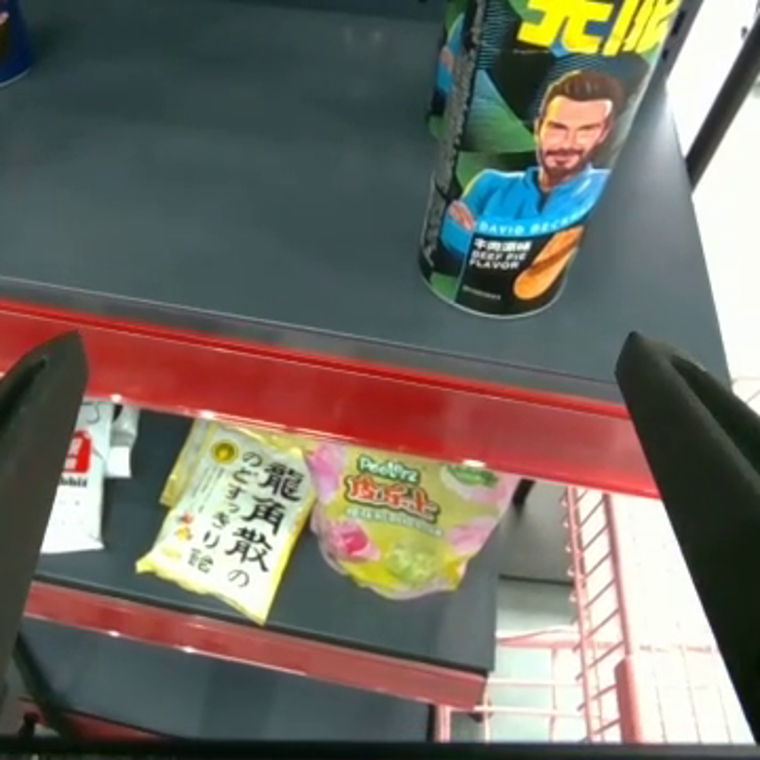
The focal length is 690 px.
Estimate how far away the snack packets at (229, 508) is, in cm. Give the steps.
Physical span ~ 14.7 cm
Edges: (166, 482), (299, 537)
Apparent span = sqrt((299 - 166)**2 + (537 - 482)**2) = 144 px
Depth = focal length * physical span / apparent span = 690 * 14.7 / 144 = 70.4 cm
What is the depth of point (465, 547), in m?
0.57
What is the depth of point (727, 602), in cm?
9.1
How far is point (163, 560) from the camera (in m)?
0.64
